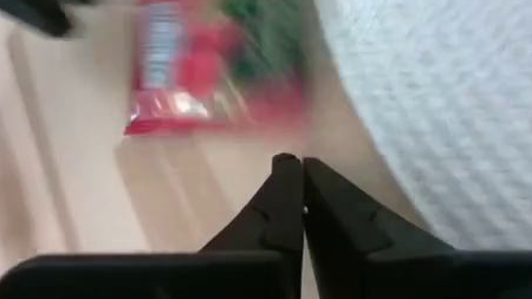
<question>Operator question: how far should I jog the arm left/right and up/down to center on the white plate at <500, 67>, in cm? Tell me briefly.</question>
<answer>4.4cm to the right and 3.3cm up.</answer>
